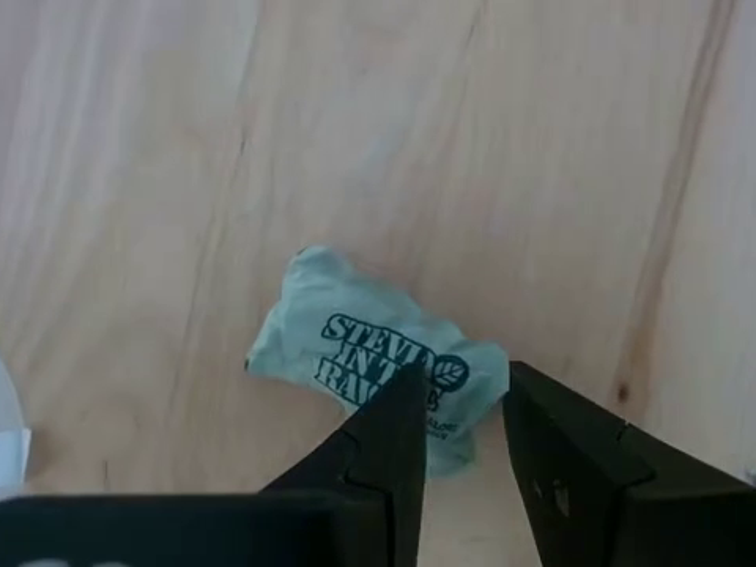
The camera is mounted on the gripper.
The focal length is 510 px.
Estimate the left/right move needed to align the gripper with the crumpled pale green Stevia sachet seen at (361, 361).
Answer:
2.0 cm left
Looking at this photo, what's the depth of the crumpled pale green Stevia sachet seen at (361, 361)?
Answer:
Approx. 10.5 cm
